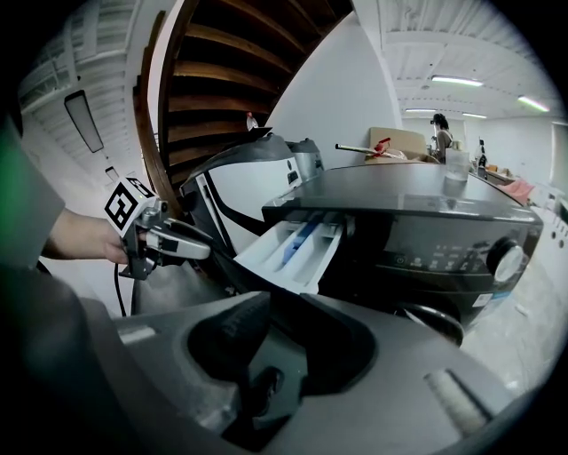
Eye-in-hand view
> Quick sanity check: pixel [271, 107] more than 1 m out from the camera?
yes
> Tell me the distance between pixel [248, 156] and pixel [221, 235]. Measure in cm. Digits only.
44.2
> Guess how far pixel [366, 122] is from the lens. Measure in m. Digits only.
1.062
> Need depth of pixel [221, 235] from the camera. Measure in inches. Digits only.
27.8
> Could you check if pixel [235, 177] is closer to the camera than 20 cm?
no
